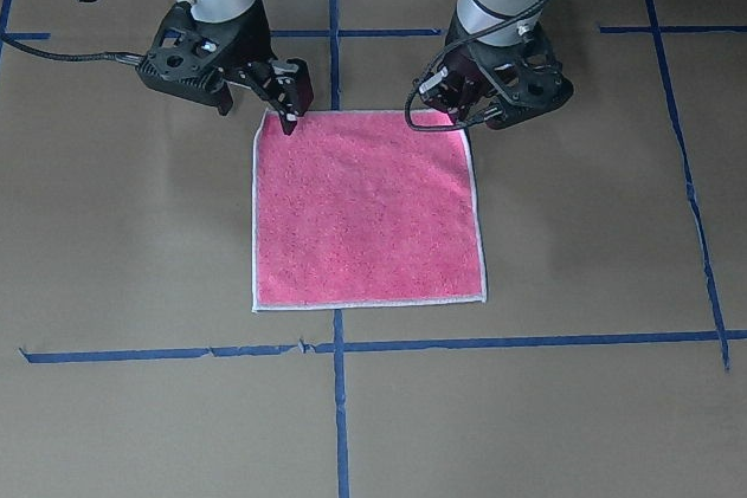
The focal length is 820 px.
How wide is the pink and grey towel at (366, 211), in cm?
24.9
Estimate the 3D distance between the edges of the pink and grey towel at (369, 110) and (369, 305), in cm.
23.7
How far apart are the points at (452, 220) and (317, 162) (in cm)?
16.7
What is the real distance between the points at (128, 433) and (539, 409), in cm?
40.3
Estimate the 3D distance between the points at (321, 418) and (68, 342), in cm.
26.7
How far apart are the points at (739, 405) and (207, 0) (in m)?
0.643
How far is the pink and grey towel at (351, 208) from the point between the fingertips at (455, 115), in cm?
16.3
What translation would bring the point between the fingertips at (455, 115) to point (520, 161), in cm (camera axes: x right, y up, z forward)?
7.4, -5.2, 0.2
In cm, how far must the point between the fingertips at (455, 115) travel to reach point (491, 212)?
12.0
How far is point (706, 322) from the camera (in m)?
0.868
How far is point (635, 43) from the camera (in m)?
1.011
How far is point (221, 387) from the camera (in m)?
0.813
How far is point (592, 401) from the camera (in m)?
0.821
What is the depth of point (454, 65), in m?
0.796
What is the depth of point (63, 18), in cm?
98.5
